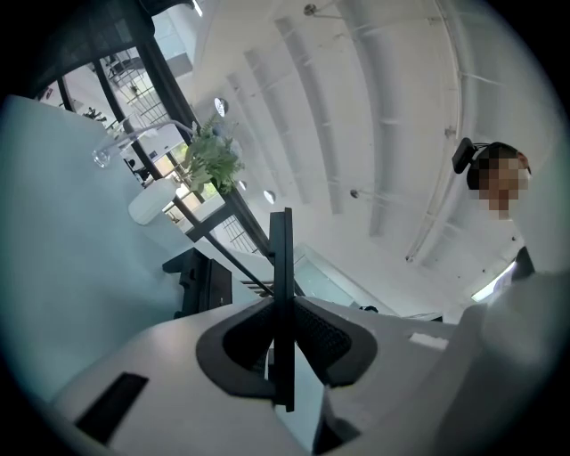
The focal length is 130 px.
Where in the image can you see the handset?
[281,266]

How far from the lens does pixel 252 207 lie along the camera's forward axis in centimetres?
711.0

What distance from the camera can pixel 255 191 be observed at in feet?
23.95

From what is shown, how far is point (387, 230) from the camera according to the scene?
2.94m

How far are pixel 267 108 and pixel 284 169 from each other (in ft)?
7.30

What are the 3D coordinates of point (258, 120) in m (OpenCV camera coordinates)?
(-0.928, -3.818, 3.981)

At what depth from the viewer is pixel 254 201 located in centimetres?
736.0

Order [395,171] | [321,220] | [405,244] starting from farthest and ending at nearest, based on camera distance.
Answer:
[321,220]
[405,244]
[395,171]

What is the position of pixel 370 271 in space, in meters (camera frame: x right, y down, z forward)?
(2.187, 1.111, 3.038)

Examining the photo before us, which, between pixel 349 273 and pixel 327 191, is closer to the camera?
pixel 349 273

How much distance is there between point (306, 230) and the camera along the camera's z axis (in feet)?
15.74

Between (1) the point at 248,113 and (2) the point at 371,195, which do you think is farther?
(1) the point at 248,113

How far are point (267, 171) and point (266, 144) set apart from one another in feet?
4.01

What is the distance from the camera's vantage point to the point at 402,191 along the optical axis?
7.046 ft

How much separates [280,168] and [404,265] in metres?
5.18

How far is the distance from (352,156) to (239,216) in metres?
3.17

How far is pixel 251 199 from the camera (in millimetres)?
7548

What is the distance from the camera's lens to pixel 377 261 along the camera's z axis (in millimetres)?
3097
